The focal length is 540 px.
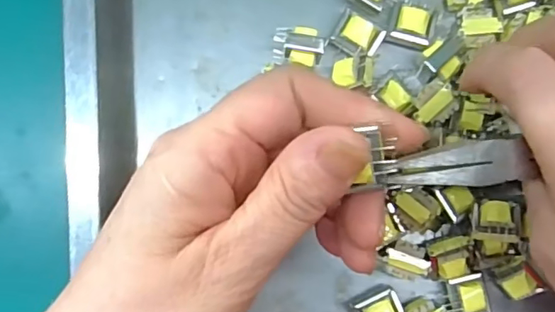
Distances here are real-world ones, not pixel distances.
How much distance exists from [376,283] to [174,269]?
122 millimetres

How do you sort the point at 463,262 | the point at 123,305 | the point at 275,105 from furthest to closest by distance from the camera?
the point at 463,262 → the point at 275,105 → the point at 123,305

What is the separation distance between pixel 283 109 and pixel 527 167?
0.079 m

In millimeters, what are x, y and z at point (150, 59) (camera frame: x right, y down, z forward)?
(-53, -40, 241)

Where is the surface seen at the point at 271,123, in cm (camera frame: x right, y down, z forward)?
(-0.1, -0.9, 16.0)

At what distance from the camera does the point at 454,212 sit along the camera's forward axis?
0.224 metres

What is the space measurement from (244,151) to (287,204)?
0.021m

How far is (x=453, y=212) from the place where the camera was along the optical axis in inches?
8.82

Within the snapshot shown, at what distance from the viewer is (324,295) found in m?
0.236

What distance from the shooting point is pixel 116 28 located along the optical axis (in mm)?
234

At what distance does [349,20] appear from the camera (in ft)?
0.760

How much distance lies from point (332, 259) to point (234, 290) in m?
0.101

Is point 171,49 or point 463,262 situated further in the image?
point 171,49

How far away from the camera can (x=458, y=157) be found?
0.515 ft

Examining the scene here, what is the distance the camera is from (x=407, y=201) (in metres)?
0.223

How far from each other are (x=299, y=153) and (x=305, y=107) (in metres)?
0.022

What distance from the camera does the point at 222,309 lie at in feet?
0.470

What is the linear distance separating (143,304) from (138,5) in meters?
0.145

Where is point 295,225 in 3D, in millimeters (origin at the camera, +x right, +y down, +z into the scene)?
(5, 19, 148)

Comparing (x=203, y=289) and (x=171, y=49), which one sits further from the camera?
(x=171, y=49)

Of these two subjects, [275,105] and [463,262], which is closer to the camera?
[275,105]

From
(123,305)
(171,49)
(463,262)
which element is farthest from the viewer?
(171,49)

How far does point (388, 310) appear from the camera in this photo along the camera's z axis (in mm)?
221
